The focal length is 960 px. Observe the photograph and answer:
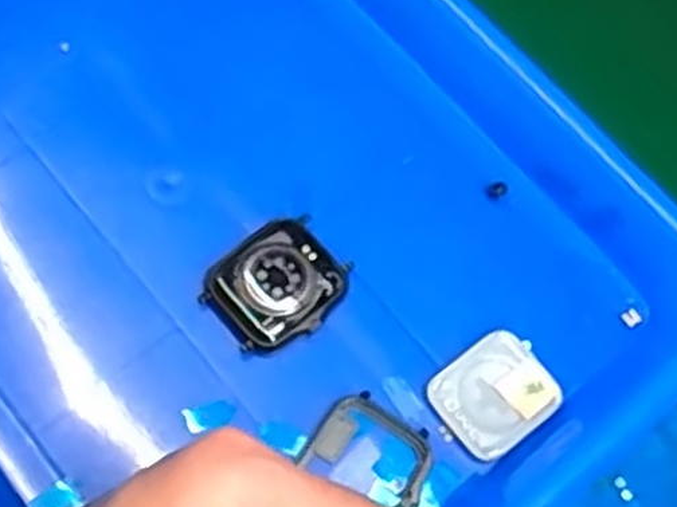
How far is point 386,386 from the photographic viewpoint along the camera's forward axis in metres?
0.332

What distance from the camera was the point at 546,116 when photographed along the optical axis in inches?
14.01

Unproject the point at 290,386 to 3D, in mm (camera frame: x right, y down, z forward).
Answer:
(-17, 46, 333)

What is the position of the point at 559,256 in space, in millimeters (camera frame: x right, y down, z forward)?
(79, 1, 362)

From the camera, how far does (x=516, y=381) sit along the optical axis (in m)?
0.337

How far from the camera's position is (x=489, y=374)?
13.23 inches

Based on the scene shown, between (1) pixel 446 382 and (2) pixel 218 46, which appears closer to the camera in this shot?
(1) pixel 446 382

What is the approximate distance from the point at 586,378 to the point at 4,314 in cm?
20.3

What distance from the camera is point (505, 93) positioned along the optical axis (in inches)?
14.06

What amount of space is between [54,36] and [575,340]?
222mm

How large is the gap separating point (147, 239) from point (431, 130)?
0.112 meters

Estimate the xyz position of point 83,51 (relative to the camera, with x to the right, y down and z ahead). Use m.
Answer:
(-0.097, -0.077, 0.359)

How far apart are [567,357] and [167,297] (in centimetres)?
14.3

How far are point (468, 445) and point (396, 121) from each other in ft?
0.392

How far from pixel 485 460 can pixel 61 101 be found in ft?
0.648

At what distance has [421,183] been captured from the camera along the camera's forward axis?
0.361m

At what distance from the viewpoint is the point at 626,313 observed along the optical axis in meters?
0.356

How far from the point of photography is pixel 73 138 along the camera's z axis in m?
0.344

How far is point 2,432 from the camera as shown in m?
0.306
